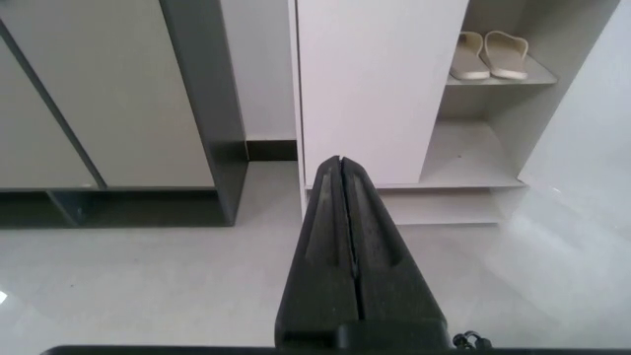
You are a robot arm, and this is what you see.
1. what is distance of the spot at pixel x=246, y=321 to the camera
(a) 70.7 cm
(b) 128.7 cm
a
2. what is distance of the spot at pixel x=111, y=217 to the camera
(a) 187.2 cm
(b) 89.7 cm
b
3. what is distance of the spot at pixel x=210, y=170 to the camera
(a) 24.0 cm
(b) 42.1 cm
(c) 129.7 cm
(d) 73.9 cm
d
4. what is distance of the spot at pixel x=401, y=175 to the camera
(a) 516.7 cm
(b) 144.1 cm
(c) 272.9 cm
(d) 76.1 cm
d
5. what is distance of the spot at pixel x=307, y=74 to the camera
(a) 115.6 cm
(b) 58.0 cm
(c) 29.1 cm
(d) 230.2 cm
b
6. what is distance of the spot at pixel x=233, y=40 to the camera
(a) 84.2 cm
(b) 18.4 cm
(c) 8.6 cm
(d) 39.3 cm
a
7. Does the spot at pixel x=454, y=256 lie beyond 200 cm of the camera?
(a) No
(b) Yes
a
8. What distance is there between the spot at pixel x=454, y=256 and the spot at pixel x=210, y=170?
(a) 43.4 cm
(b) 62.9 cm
b
